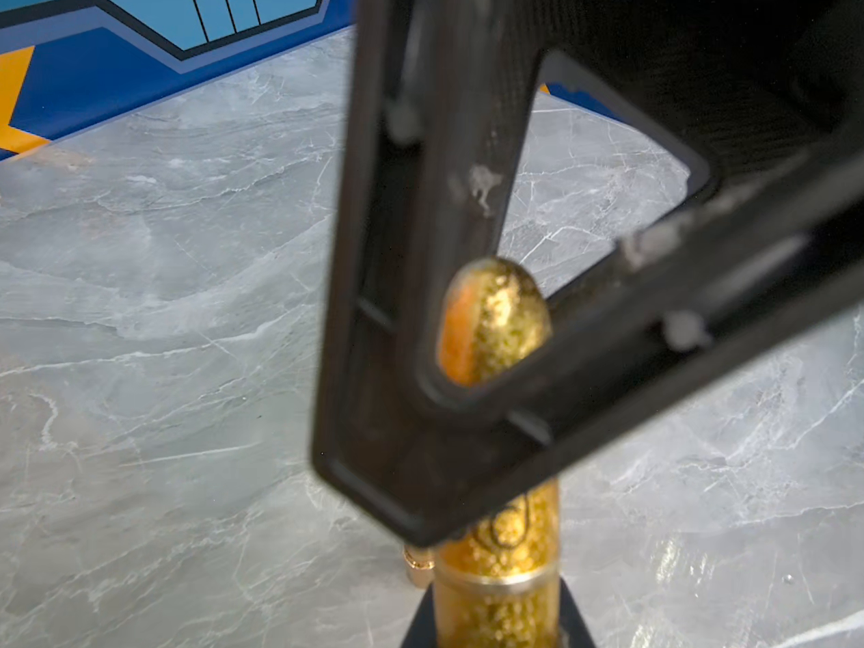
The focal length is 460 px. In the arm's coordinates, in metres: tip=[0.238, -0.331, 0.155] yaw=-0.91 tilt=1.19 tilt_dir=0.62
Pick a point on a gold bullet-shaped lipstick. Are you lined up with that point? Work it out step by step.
Gold bullet-shaped lipstick: pixel (496, 571)
Spot straight below the gripper: (499, 599)
Gap right in the picture ≈ -0.005 m
Gap up in the picture ≈ -0.006 m, after correcting for the viewing angle (in raw pixels, the point is above the landing spot)
Picture right, in the arm's axes = (cos(yaw), sin(yaw)) = (cos(-0.91), sin(-0.91)) = (0.614, -0.790)
Picture up, in the arm's axes = (-sin(yaw), cos(yaw)) = (0.790, 0.614)
Move = gap right × picture right + gap up × picture up = -0.005 × (0.614, -0.790) + (-0.006) × (0.790, 0.614) = (-0.008, 0.000) m
New position = tip + move = (0.238, -0.331) + (-0.008, 0.000) = (0.230, -0.331) m
Length of the move = √((-0.008)² + 0.000²) = 0.008 m
Lined up (within 0.02 m)? 0.008 < 0.02, so yes
